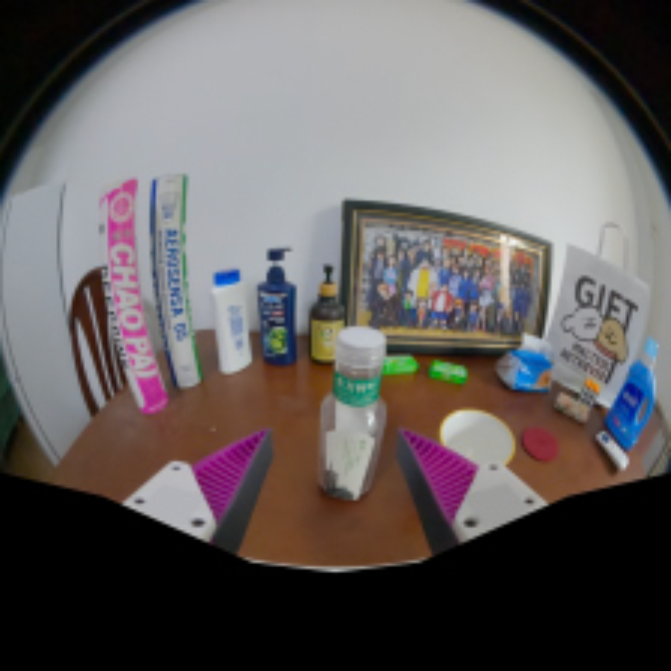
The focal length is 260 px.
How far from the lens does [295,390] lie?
0.461 metres

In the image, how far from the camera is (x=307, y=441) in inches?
13.78

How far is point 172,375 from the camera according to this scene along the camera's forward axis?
1.384 feet

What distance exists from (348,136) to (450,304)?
0.480m

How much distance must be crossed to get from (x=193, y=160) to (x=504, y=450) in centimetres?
87.4

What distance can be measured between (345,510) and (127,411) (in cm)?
40.6

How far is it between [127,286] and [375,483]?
0.434 meters

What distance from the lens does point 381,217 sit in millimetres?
533

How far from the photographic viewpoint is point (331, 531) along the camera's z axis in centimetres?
22.3

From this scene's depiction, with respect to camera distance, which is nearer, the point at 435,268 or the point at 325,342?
the point at 325,342

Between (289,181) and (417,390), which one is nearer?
(417,390)

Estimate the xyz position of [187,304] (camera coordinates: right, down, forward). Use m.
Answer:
(-0.257, -0.051, 0.394)

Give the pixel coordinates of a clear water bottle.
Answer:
[357, 414]

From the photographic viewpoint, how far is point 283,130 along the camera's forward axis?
485 mm

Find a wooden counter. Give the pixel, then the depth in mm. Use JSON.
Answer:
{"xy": [301, 510], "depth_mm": 246}

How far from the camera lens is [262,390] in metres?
0.453

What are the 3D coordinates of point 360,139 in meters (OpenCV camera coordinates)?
(0.057, -0.471, 0.500)

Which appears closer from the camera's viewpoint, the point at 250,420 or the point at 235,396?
the point at 250,420

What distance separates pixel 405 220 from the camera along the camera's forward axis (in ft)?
1.757
